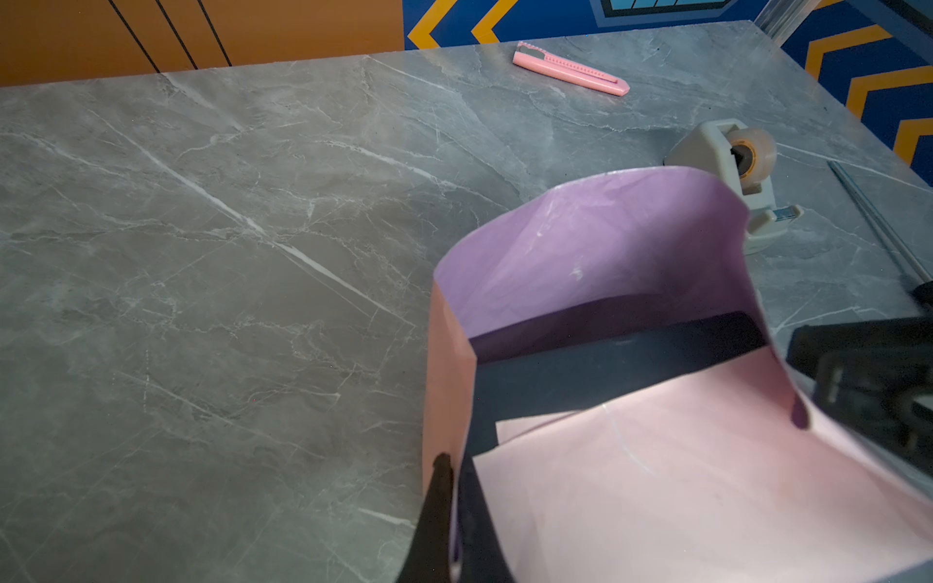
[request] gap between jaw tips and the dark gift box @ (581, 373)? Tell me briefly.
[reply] 2.1 inches.
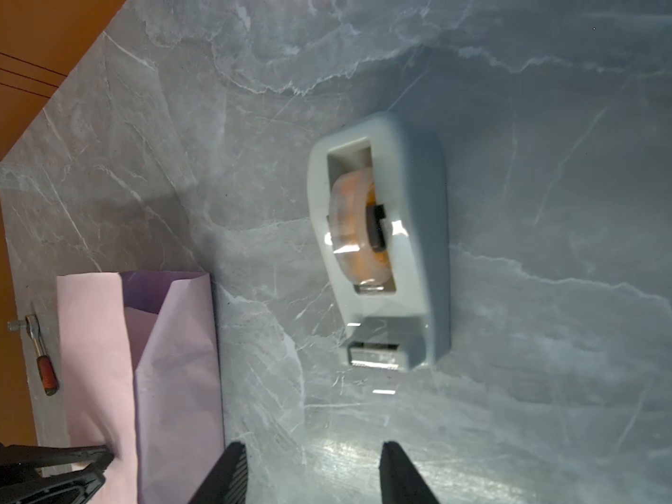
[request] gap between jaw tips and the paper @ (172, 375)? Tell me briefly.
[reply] 7.4 inches.
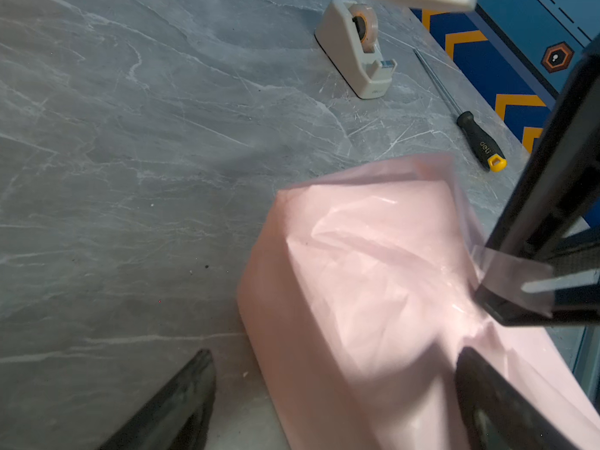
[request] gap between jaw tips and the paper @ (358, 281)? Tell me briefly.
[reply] 1.1 inches.
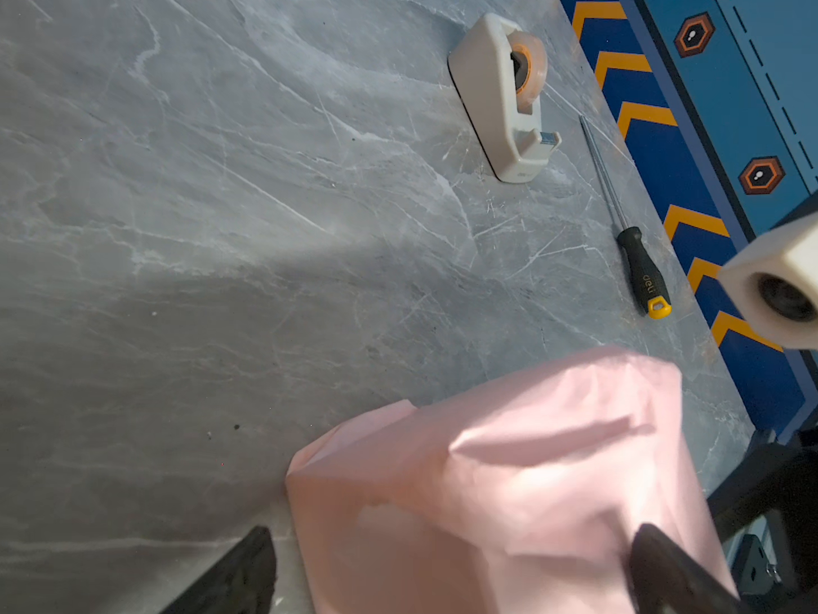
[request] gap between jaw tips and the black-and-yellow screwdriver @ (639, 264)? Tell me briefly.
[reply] 15.3 inches.
